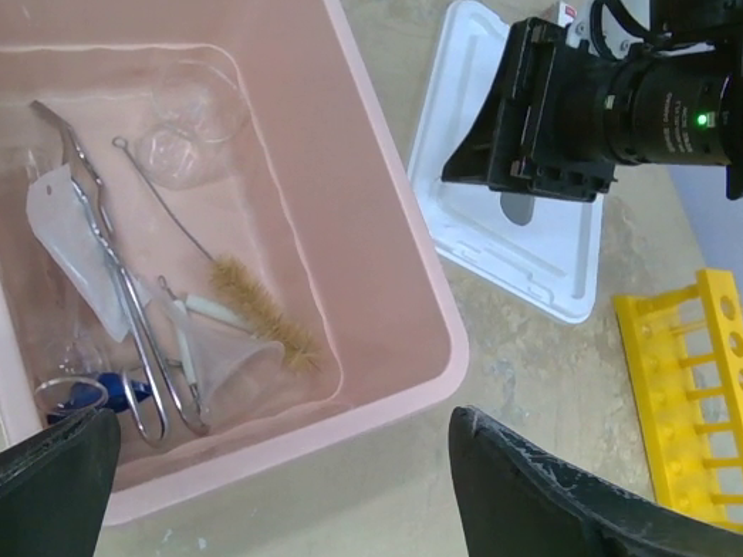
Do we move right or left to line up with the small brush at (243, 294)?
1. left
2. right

1

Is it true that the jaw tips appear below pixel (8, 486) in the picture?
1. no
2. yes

1

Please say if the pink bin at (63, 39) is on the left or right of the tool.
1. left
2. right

1

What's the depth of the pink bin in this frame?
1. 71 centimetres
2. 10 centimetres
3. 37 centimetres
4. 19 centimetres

3

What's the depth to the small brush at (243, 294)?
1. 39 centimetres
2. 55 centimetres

1

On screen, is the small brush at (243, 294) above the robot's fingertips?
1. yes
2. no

1

